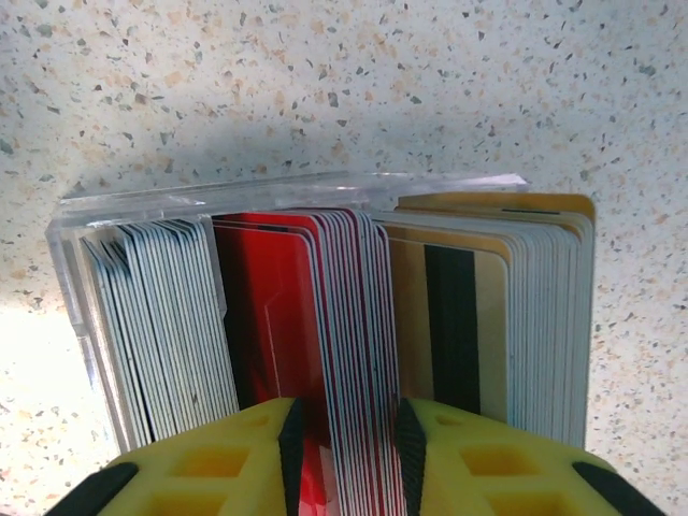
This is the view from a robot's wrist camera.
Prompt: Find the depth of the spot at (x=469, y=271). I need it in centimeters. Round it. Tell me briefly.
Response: The spot at (x=469, y=271) sits 8 cm from the camera.

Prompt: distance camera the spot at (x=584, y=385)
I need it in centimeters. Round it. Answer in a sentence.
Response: In camera coordinates, the spot at (x=584, y=385) has a depth of 9 cm.

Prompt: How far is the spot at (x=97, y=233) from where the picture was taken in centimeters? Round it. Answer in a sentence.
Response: Looking through the camera, the spot at (x=97, y=233) is about 8 cm away.

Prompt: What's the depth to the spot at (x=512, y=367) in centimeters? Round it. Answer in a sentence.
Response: The picture puts the spot at (x=512, y=367) at a depth of 8 cm.

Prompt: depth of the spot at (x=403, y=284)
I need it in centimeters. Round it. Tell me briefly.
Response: The depth of the spot at (x=403, y=284) is 9 cm.

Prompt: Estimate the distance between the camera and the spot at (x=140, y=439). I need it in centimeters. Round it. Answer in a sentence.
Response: Relative to the camera, the spot at (x=140, y=439) sits at a depth of 9 cm.

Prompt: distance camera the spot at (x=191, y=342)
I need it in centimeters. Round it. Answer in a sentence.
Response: The picture puts the spot at (x=191, y=342) at a depth of 9 cm.

